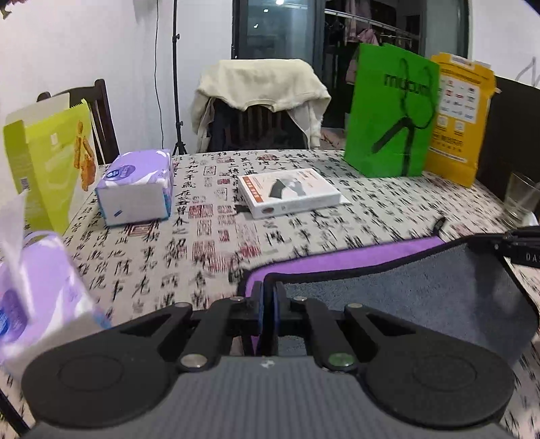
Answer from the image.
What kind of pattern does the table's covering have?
It has repeated rows of small dark motifs on a pale background.
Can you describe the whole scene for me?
A table with a patterned cover holds a dark grey cloth with a purple piece beneath it, along with several colourful packages and boxes. Behind the table are dark chairs, one with a cream cloth draped over it, in front of a white wall and dark-framed glass. Black gripper parts show along the bottom of the view.
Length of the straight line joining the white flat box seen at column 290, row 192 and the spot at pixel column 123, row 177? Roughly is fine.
Approximately 229mm.
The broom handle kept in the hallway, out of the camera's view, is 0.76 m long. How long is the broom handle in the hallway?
0.76 m
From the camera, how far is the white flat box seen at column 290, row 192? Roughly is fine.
It's 349mm away.
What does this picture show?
It shows a gripper's view of a patterned tabletop with a dark grey cloth and several colourful packages on it.
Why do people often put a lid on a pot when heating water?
A lid keeps the heat in, so the water boils sooner.
